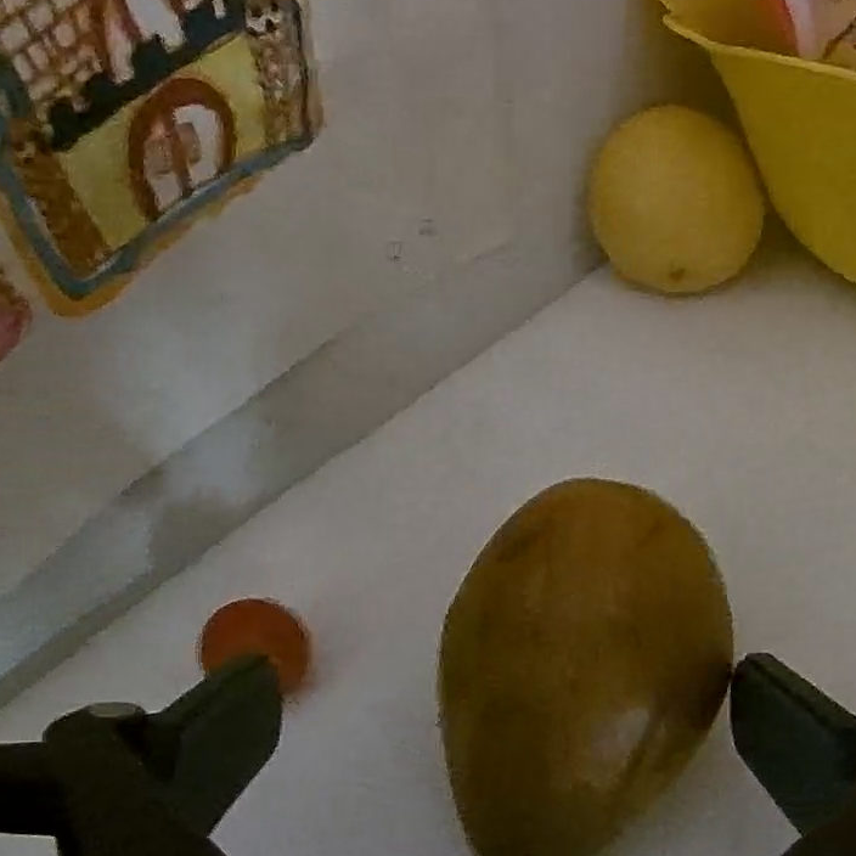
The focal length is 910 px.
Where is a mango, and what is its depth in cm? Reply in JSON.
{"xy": [583, 683], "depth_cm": 13.9}
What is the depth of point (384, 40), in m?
0.208
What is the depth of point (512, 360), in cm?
27.3
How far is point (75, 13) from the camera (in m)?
0.149
